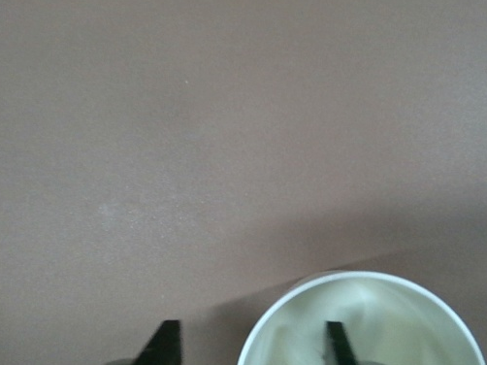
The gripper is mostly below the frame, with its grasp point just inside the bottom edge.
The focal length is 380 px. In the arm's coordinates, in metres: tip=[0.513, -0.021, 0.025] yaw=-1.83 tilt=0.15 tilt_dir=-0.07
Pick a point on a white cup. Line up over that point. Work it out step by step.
White cup: at (401, 327)
Where the gripper would land: (252, 352)
Error right in the image ≈ 0.067 m
Error up in the image ≈ 0.008 m
Image right, in the arm's axes = (cos(yaw), sin(yaw)) = (cos(-1.83), sin(-1.83)) = (-0.256, -0.967)
Image up, in the arm's axes = (-sin(yaw), cos(yaw)) = (0.967, -0.256)
Move = error right × image right + error up × image up = 0.067 × (-0.256, -0.967) + 0.008 × (0.967, -0.256) = (-0.009, -0.067) m
New position = tip + move = (0.513, -0.021) + (-0.009, -0.067) = (0.504, -0.088) m
Distance to move = √((-0.009)² + (-0.067)²) = 0.068 m
Lined up before the move (within 0.02 m)? 0.068 ≥ 0.02, so no
